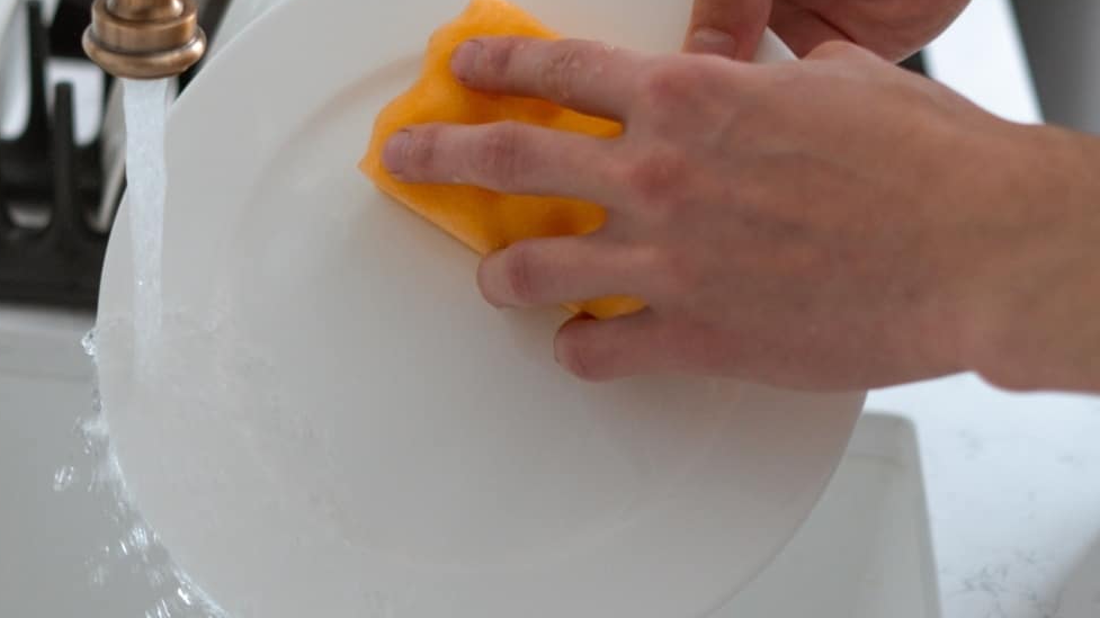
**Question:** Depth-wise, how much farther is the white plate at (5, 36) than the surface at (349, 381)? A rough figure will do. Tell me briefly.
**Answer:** 161 millimeters more distance.

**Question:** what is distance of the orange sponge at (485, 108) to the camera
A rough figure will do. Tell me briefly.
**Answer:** Maybe 784 millimeters.

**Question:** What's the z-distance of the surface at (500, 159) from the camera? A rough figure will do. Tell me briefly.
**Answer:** Close to 749 millimeters.

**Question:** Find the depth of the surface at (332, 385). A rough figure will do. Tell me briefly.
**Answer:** Maybe 792 millimeters.

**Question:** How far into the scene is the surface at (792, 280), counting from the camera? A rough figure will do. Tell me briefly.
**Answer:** The depth is 706 millimeters.

